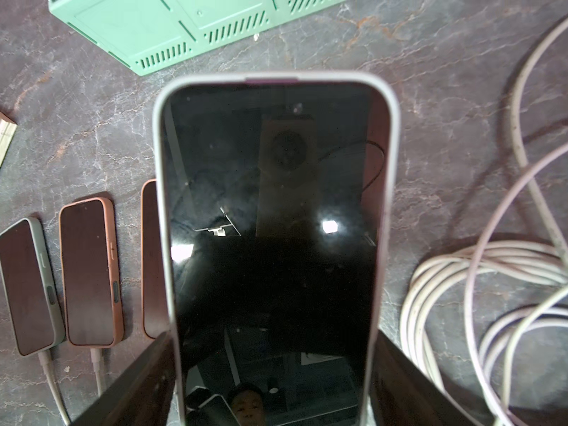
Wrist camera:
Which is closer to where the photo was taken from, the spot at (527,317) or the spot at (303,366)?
the spot at (303,366)
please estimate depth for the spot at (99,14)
approximately 18.0 cm
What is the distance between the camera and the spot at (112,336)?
approximately 24.4 cm
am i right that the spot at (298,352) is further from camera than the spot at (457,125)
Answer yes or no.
no
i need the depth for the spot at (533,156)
approximately 17.5 cm
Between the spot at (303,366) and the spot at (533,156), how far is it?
approximately 20.3 cm
